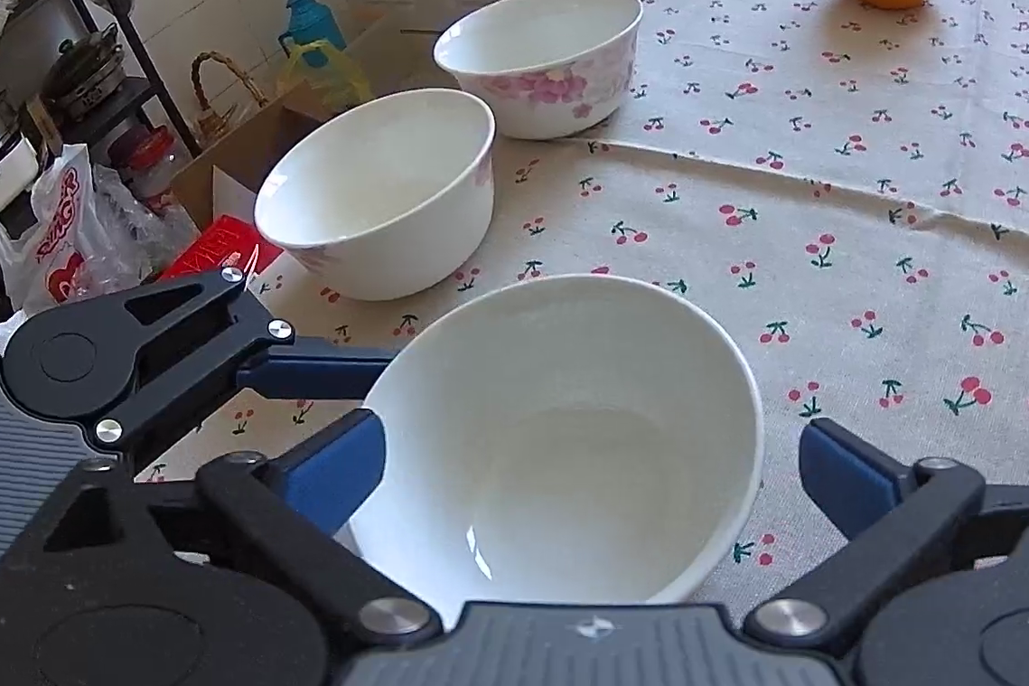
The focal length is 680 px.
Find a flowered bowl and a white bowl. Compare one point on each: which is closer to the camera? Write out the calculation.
Flowered bowl: at (559, 63), depth ≈ 29.7 cm
White bowl: at (393, 235), depth ≈ 24.2 cm
Comparison: 24.2 < 29.7
Closer to the camera: white bowl
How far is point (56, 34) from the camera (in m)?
1.134
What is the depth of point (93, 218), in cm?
92.5
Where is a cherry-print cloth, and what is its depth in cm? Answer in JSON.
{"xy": [921, 214], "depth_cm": 25.8}
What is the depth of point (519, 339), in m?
0.176
